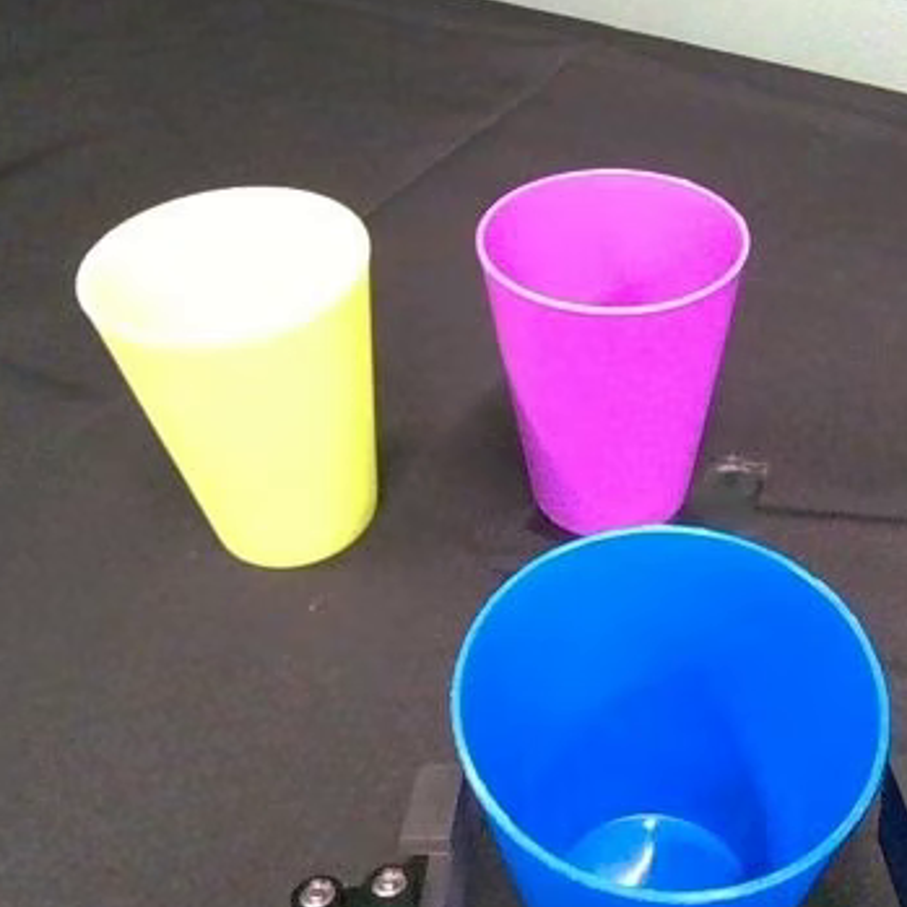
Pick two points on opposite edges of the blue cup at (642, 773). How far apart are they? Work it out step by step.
Physical span ≈ 6.3 cm
Edge pixels: (494, 839), (879, 668)
Apparent span = √((879 - 494)² + (839 - 668)²) = 421 px
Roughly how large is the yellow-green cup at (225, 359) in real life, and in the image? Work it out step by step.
Physical span ≈ 9.2 cm
Edge pixels: (219, 191), (232, 552)
Apparent span = √((232 - 219)² + (552 - 191)²) = 361 px
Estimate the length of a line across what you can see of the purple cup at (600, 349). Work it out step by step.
Physical span ≈ 5.5 cm
Edge pixels: (504, 371), (727, 321)
Apparent span = √((727 - 504)² + (371 - 321)²) = 229 px
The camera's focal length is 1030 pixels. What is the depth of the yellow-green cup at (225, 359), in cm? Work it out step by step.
Depth = focal length · physical span / apparent span = 1030 · 9.2 / 361 = 26.2 cm
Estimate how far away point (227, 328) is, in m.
0.265
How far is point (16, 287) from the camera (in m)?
0.365
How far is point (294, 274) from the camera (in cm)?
26.1
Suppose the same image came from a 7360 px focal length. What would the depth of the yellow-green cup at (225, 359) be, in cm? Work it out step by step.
Depth = focal length · physical span / apparent span = 7360 · 9.2 / 361 = 187.6 cm
